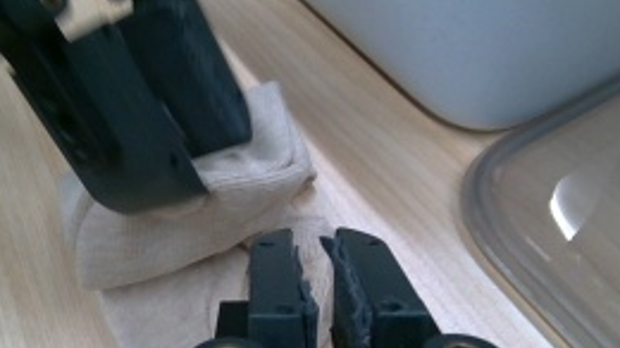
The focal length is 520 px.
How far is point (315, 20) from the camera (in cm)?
24.5
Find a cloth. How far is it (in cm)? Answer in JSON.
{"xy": [160, 258], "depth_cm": 15.5}
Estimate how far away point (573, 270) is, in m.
0.17
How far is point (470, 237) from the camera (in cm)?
17.8
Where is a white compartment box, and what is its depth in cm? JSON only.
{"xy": [497, 29], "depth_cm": 16.0}
